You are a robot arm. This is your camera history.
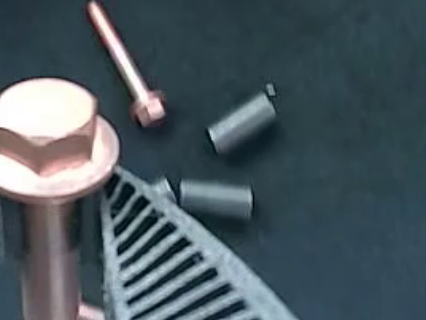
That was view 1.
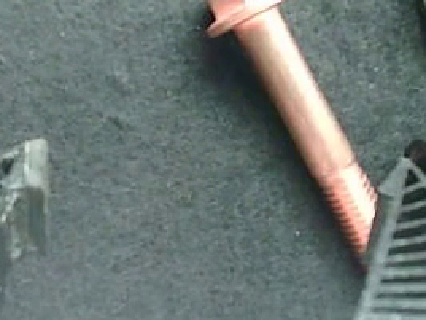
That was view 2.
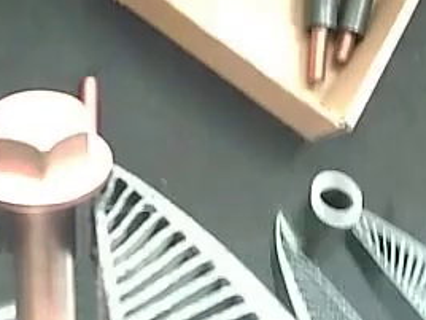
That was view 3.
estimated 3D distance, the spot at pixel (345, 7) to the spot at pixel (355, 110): 72 mm.
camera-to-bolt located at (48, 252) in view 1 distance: 125 mm.
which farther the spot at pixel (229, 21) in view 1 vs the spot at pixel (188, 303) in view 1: The spot at pixel (229, 21) in view 1.
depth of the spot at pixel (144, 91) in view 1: 387 mm.
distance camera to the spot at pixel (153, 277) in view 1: 102 mm.
